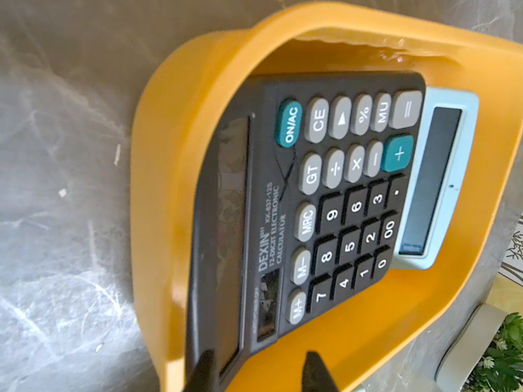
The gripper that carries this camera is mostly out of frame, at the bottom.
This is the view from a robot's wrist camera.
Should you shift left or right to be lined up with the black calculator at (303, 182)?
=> right
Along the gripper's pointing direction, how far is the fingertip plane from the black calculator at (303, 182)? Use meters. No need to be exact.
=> 0.06 meters
